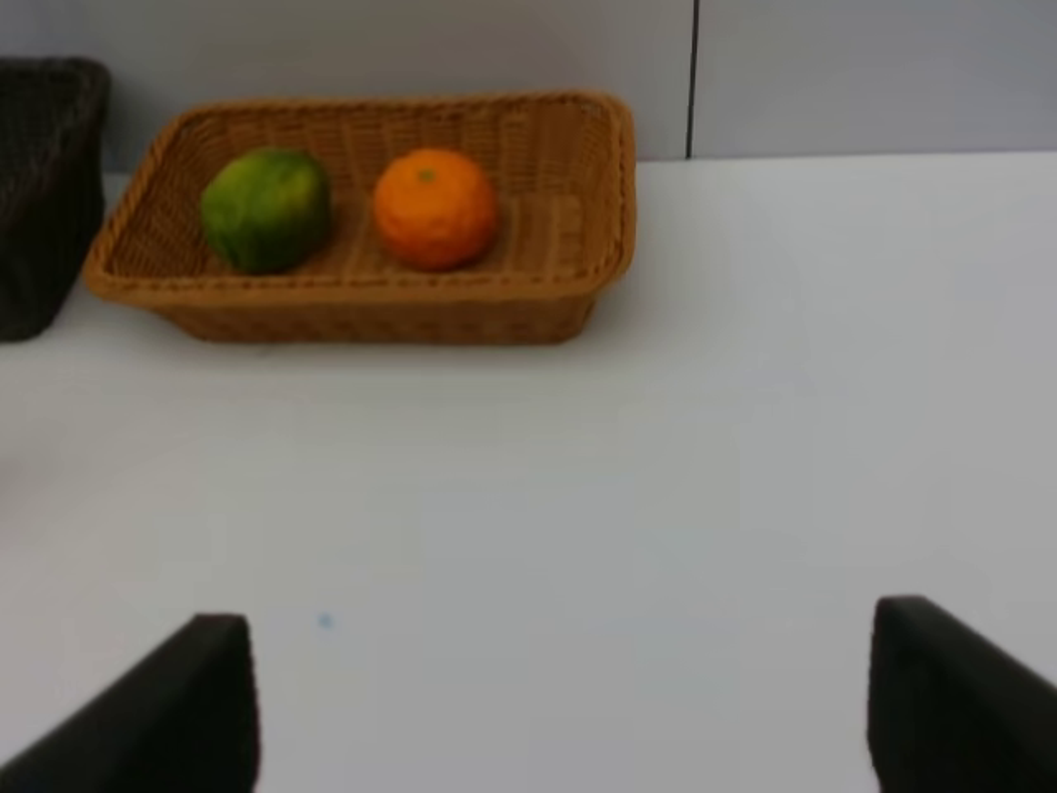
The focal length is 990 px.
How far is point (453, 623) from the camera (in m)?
0.438
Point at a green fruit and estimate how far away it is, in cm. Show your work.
Location: (265, 208)
Edge pixels: (201, 215), (331, 205)
Size in pixels = sqrt((331 - 201)^2 + (215 - 205)^2) = 130 px
Real size: about 7.5 cm
Distance = focal length * real size / size in pixels = 990 * 7.5 / 130 = 57.1 cm
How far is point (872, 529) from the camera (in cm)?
45.9
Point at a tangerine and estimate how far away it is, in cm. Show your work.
Location: (435, 205)
Edge pixels: (372, 209), (499, 209)
Size in pixels = 499 - 372 = 127 px
Real size: about 7.4 cm
Distance = focal length * real size / size in pixels = 990 * 7.4 / 127 = 57.7 cm
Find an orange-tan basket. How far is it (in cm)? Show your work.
Location: (132, 266)
Edge pixels: (109, 218), (636, 218)
Size in pixels = 636 - 109 = 527 px
Real size: about 29.3 cm
Distance = focal length * real size / size in pixels = 990 * 29.3 / 527 = 55.0 cm
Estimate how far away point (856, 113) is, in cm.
65.3
